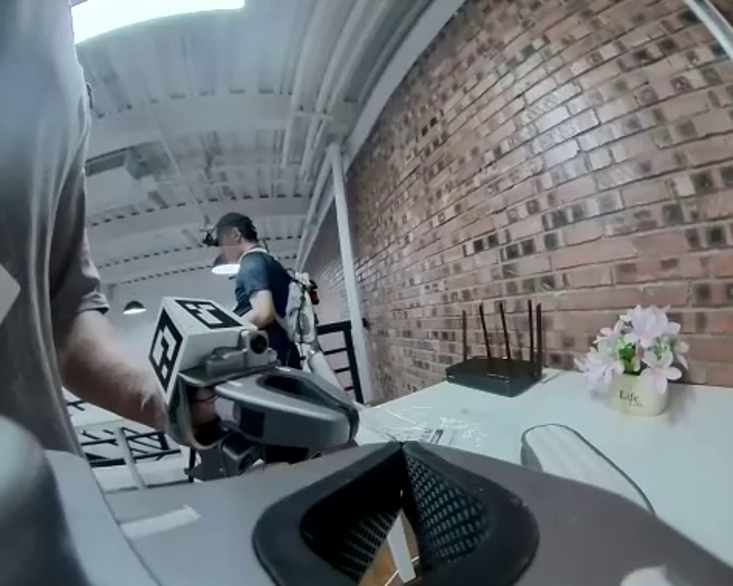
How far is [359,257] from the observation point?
6.769 feet

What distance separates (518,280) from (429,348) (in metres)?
0.651

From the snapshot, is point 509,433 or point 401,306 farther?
point 401,306

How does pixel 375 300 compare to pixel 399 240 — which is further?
pixel 375 300

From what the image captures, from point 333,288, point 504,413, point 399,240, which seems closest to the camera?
point 504,413

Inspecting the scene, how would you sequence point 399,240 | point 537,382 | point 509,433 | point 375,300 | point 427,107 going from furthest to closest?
point 375,300 > point 399,240 > point 427,107 > point 537,382 > point 509,433

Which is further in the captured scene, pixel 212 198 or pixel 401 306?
pixel 212 198

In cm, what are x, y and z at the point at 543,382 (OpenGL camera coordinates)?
(47.4, -23.4, -49.1)

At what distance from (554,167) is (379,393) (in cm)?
194.7

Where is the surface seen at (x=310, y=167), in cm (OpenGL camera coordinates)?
(-61.9, 133.9, -240.2)

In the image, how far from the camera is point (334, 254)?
2807 millimetres

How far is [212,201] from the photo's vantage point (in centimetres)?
320.0

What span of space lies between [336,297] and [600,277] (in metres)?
2.639

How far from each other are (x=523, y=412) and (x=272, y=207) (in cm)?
396.5

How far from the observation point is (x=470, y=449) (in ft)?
1.040

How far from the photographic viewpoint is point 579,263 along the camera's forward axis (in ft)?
1.606

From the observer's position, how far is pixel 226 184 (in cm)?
285.1

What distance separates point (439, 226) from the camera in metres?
1.049

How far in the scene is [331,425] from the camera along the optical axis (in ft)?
0.421

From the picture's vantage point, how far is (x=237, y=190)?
3166mm

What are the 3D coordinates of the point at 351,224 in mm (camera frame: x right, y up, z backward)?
(-143, 639, -2197)

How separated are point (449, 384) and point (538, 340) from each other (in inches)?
11.52

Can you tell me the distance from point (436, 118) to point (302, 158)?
171.5 centimetres
